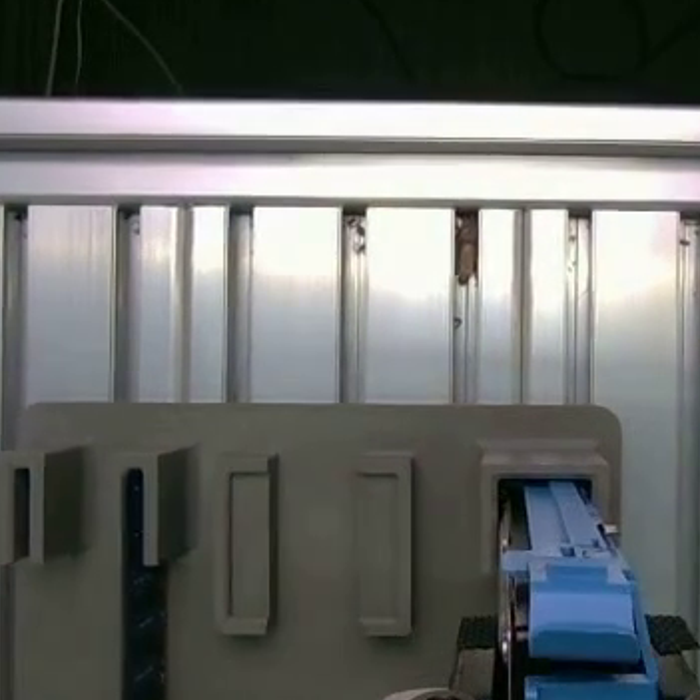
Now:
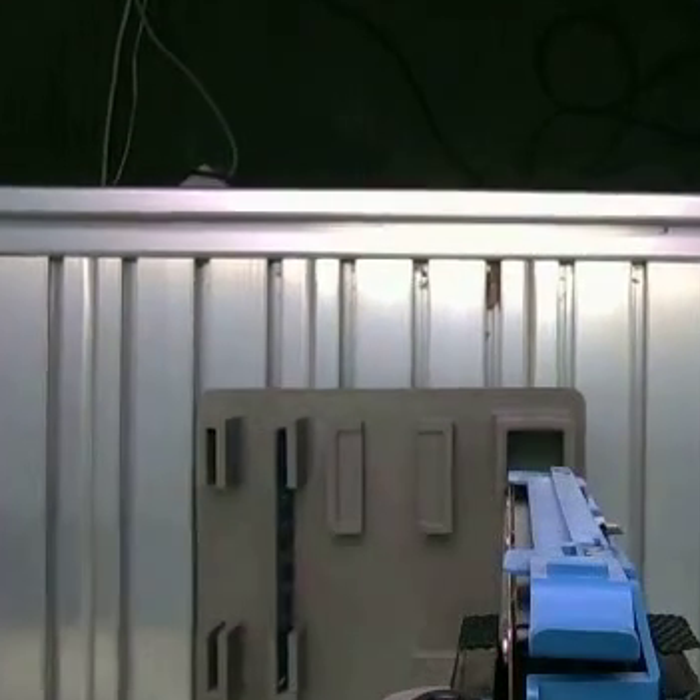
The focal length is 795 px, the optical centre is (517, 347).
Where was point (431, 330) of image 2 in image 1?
[370, 316]
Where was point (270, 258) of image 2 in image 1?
[122, 205]
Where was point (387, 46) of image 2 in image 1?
[365, 6]
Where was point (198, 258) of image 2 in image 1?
[10, 205]
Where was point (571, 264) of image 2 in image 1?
[587, 215]
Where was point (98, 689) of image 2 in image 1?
out of view
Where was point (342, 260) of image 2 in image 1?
[232, 208]
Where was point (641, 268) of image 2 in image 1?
[694, 222]
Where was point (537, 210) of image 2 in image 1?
[533, 131]
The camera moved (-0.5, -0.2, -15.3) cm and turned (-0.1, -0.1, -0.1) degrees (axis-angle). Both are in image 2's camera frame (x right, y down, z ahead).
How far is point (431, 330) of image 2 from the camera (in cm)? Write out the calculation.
In image 1: (370, 316)
Lens distortion: small
With the camera's turn undone = (370, 316) rotated by (0.1, 0.1, 0.1) degrees = (371, 314)
Disparity in x = 371 - 431 = -60 px
Pixels from centre = 371 - 517 = -146 px
Depth = (focal length × move right - pixels from centre × move ahead) / disparity = (795 × (-0.5) - (-146) × (-15.3)) / (-60) = (-397.5 - 2233.8) / (-60) = -2631.3 / (-60) = 43.9 cm
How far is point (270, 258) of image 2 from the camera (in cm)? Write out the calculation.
In image 1: (122, 205)
Lens distortion: small
With the camera's turn undone = (122, 205) rotated by (0.1, 0.1, 0.1) degrees = (124, 203)
Disparity in x = 124 - 270 = -146 px
Pixels from centre = 124 - 517 = -393 px
Depth = (focal length × move right - pixels from centre × move ahead) / disparity = (795 × (-0.5) - (-393) × (-15.3)) / (-146) = (-397.5 - 6012.9) / (-146) = -6410.4 / (-146) = 43.9 cm
